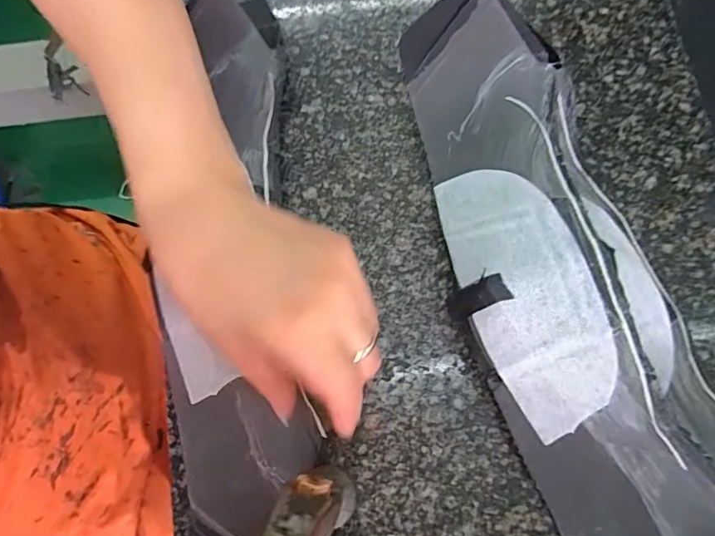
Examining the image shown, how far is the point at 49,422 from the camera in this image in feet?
1.03

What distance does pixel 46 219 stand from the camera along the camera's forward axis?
39.6cm

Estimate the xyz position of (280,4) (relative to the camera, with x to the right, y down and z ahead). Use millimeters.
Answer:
(-52, -181, 340)

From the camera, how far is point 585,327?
213 mm

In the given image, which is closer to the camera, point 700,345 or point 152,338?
point 700,345

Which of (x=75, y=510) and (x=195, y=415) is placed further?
(x=75, y=510)

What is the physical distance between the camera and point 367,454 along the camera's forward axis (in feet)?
0.81

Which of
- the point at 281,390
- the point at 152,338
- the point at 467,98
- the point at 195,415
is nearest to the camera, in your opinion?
the point at 281,390

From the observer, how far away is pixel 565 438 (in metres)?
0.22

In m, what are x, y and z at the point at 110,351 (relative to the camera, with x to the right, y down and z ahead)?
(-0.180, 0.062, 0.355)

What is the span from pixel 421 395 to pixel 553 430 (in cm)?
7.0

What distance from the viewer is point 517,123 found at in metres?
0.27

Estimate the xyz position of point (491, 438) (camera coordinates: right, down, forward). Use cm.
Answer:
(7.3, 9.2, 24.6)

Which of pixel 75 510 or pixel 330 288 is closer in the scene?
pixel 330 288

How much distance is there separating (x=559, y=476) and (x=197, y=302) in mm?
195

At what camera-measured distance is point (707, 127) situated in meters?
0.29

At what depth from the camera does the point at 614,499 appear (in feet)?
0.72

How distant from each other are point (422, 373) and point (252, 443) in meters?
0.10

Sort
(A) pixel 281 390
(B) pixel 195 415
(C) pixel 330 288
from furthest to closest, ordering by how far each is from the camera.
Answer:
(B) pixel 195 415
(A) pixel 281 390
(C) pixel 330 288

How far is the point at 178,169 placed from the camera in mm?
213

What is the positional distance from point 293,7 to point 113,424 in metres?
0.32

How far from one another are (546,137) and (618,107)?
78mm

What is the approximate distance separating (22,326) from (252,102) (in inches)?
8.09
